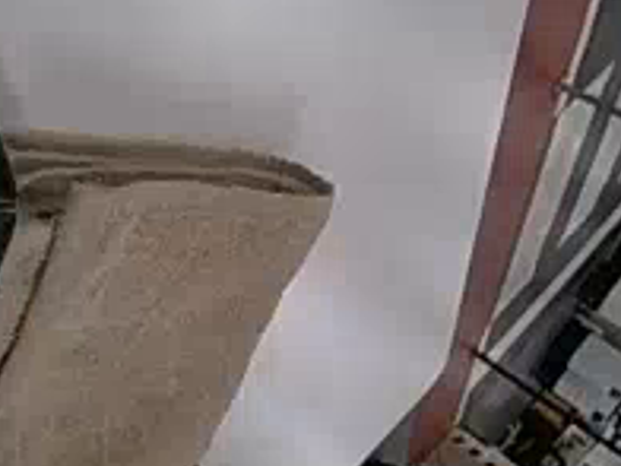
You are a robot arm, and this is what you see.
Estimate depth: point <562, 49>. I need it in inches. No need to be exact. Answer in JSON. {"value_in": 123}
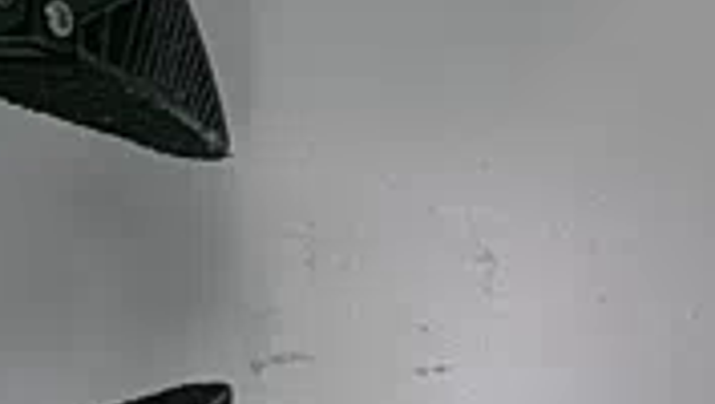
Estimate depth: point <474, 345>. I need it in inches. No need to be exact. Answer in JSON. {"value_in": 11}
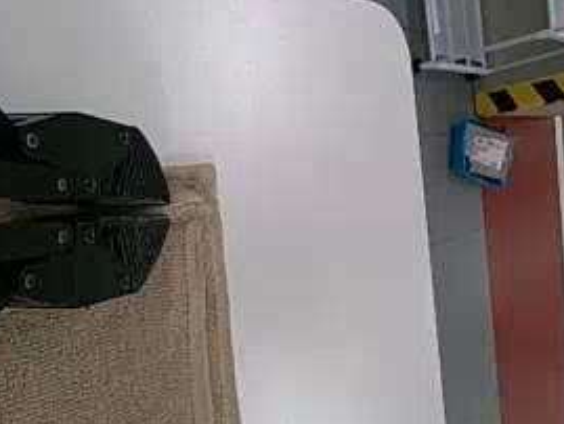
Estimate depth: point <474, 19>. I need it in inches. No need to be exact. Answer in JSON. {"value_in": 69}
